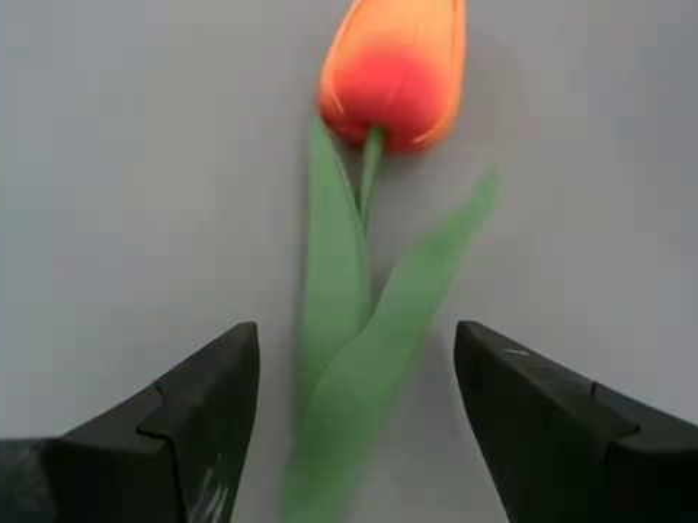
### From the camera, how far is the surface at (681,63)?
Estimated at 15.4 cm.

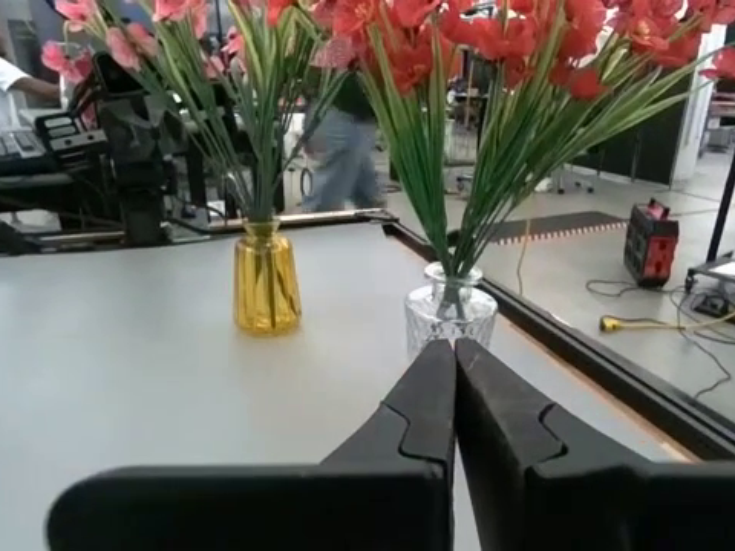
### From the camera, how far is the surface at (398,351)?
Estimated at 45.3 cm.

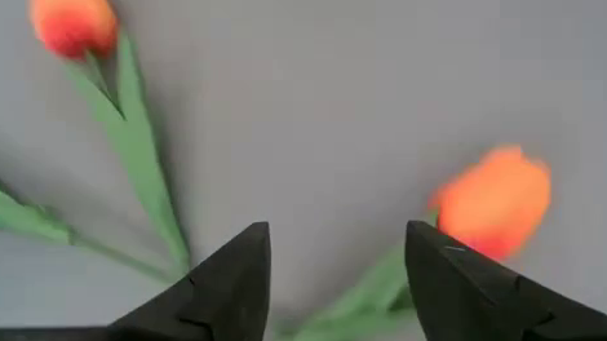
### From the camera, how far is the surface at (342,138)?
Estimated at 19.2 cm.

